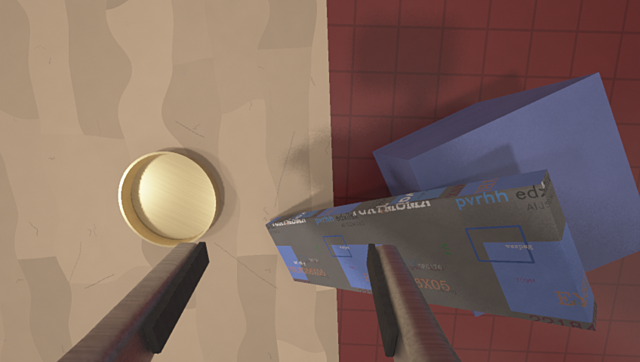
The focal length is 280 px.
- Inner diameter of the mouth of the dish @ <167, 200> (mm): 62 millimeters
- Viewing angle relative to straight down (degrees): 8 degrees
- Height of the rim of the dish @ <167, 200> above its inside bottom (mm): 8 millimeters
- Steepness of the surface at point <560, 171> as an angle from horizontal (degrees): 0 degrees
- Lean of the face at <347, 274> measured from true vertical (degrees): 44 degrees
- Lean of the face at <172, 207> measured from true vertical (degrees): 90 degrees
